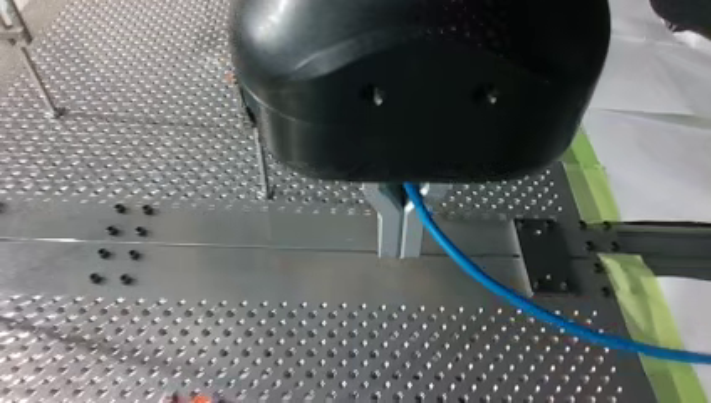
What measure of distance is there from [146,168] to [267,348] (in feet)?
0.92

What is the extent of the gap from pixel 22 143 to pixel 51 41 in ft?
0.72

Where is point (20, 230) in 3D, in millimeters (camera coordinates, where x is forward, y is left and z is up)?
(545, 361, -19)

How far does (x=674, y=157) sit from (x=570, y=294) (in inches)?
11.86

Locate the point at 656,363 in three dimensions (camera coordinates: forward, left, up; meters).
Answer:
(0.499, -0.289, -0.147)

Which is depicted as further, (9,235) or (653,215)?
(653,215)

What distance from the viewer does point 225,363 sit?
0.47m

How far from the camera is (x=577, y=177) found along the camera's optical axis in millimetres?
653

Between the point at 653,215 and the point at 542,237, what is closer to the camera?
the point at 542,237

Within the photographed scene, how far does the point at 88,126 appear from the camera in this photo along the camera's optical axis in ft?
2.13

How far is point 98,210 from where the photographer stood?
1.866ft

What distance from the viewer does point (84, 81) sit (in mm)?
705

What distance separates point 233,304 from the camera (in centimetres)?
50.8

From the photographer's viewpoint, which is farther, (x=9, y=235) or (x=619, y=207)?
(x=619, y=207)

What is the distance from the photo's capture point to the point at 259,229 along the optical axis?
22.40 inches

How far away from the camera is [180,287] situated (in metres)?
0.52

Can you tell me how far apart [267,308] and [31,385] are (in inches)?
8.37
